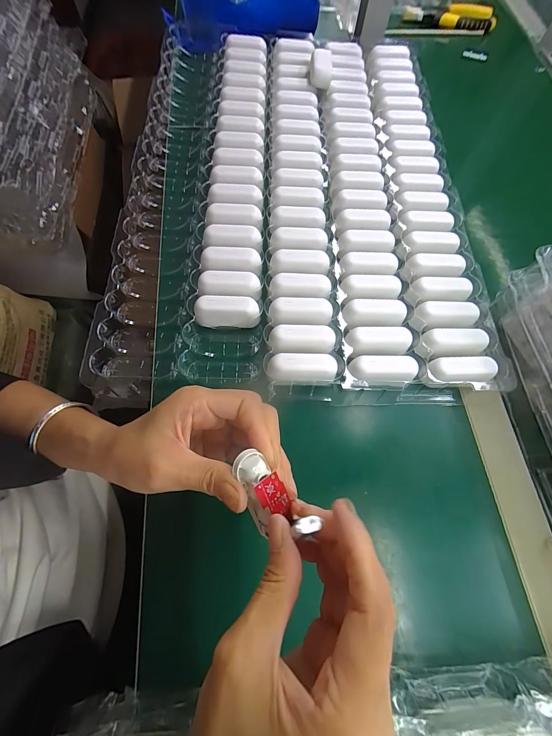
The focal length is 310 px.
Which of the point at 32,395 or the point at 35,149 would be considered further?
the point at 35,149

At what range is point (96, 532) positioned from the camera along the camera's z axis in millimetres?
324

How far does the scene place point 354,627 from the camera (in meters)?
0.117

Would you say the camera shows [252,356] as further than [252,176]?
No

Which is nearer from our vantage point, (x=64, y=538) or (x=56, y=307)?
(x=64, y=538)

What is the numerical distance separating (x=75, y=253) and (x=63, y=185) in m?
0.171

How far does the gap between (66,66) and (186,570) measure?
1202mm

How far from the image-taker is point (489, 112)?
638mm

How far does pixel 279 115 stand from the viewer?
0.405 meters

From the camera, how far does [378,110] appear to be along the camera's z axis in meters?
0.419

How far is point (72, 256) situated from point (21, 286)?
162mm

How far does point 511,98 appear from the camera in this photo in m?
0.605

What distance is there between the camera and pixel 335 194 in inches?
14.26

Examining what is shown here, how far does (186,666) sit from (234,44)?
733 millimetres

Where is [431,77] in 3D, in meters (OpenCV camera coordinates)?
(0.328, -0.614, 0.645)

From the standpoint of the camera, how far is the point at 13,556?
0.258 metres

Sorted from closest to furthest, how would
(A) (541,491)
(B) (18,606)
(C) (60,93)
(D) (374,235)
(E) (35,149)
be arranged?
(B) (18,606) < (A) (541,491) < (D) (374,235) < (E) (35,149) < (C) (60,93)

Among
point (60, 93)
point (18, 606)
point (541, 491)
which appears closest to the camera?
point (18, 606)

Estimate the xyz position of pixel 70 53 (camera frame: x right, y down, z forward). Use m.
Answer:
(-0.560, -0.855, 0.833)

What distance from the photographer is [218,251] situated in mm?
320

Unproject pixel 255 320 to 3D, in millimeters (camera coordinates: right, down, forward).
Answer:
(-21, -47, 304)

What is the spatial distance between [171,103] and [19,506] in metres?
0.519

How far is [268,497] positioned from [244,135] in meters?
0.420
